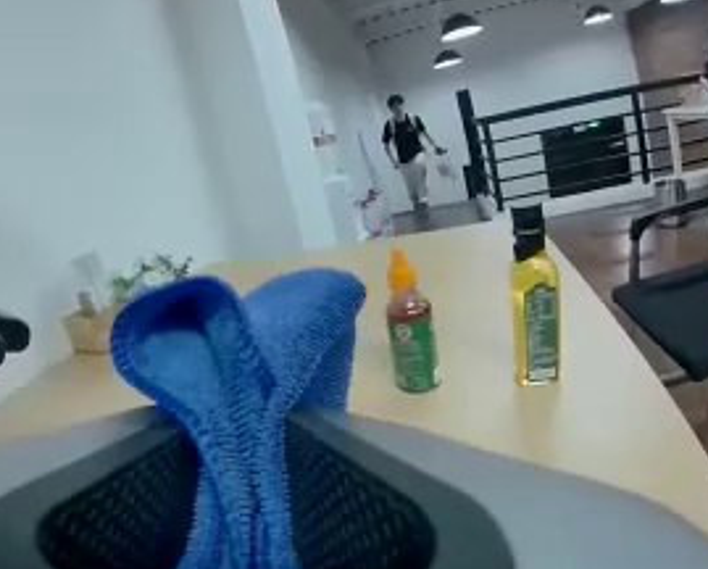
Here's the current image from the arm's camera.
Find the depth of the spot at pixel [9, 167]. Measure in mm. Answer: 601 mm
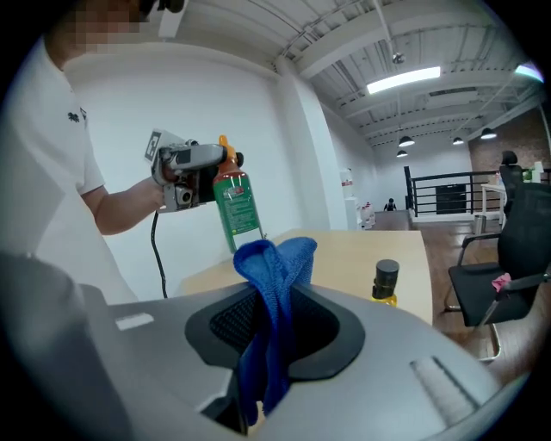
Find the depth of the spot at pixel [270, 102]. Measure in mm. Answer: 1153 mm
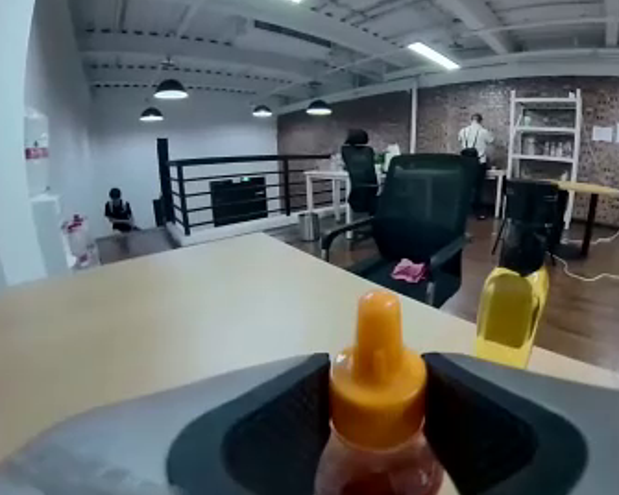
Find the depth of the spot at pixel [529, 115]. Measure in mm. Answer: 3047 mm
